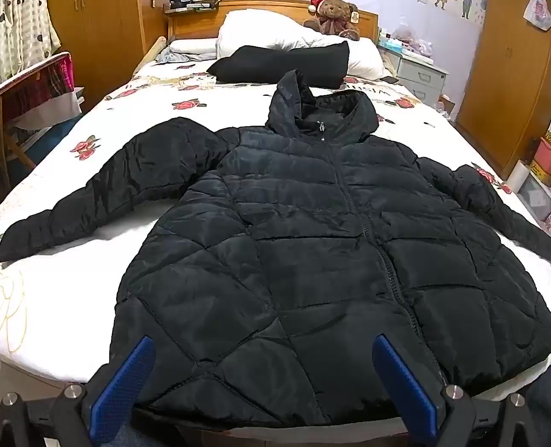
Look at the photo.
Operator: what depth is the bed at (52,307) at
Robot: 19.5 centimetres or so.
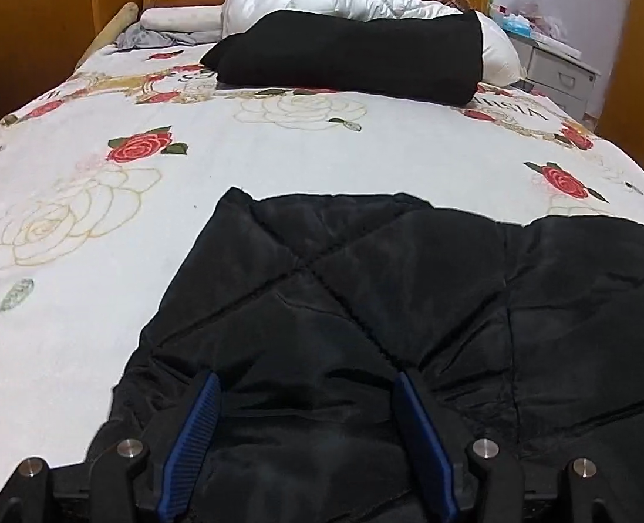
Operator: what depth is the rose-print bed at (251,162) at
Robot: 36.5 centimetres or so.
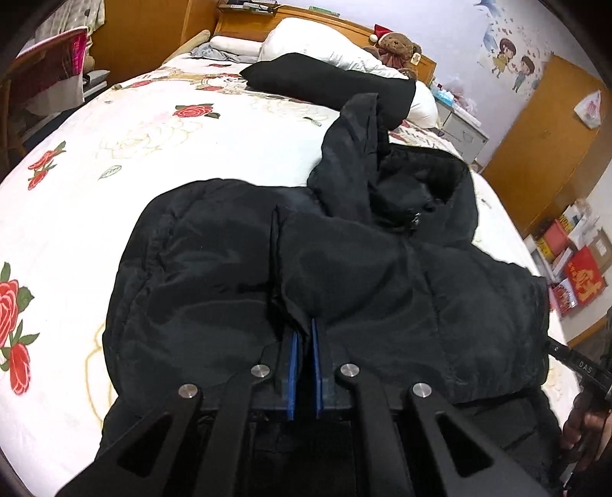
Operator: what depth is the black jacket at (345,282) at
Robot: 13.7 centimetres or so.
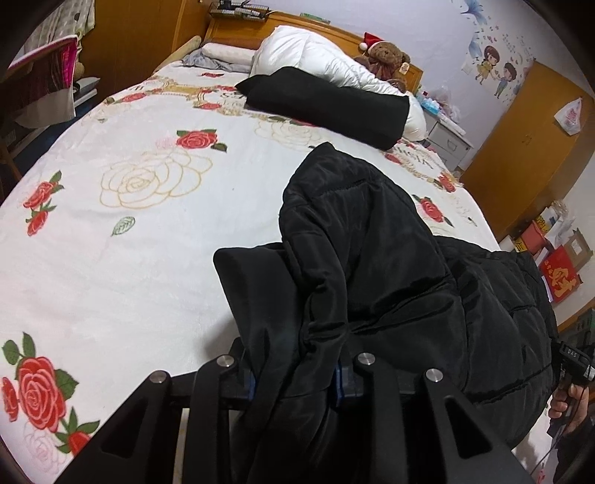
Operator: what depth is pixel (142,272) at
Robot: 21.2 centimetres or so.
